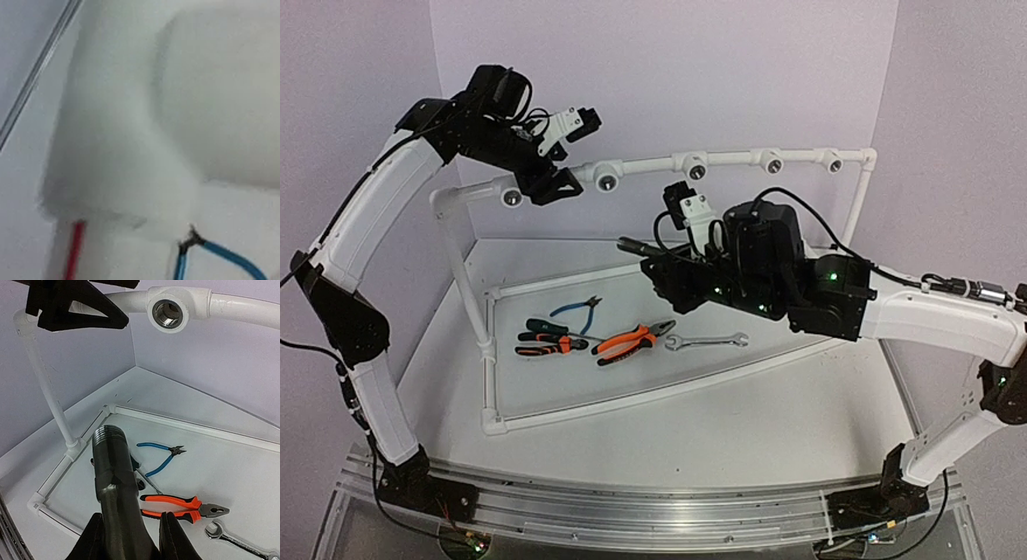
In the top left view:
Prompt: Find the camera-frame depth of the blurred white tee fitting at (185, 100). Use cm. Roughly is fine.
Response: The camera is 9 cm from the blurred white tee fitting at (185, 100).

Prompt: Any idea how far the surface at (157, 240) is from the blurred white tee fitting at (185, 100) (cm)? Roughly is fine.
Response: Straight line: 3 cm.

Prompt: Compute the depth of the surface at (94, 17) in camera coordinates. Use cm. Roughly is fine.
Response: Its depth is about 10 cm.

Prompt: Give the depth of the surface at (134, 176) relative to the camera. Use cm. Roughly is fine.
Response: It's 9 cm away.

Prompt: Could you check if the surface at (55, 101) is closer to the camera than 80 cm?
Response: Yes.

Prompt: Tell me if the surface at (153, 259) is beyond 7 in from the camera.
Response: No.

